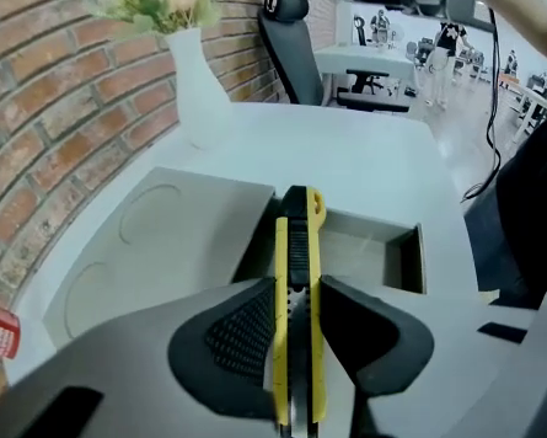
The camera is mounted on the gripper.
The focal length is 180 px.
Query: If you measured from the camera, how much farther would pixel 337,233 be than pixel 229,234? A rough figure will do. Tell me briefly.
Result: The gap is 0.04 m.
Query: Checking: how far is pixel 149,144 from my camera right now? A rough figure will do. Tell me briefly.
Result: Estimated at 0.37 m.
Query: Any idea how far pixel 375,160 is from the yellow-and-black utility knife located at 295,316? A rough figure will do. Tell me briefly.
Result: Around 0.25 m, point to point.
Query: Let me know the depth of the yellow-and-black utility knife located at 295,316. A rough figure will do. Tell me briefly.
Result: Depth: 0.10 m.
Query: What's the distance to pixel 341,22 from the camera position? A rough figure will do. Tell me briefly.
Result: 1.38 m or so.
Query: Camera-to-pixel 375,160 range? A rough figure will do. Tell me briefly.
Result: Depth: 0.25 m.
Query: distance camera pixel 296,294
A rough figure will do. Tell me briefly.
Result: Maybe 0.11 m.
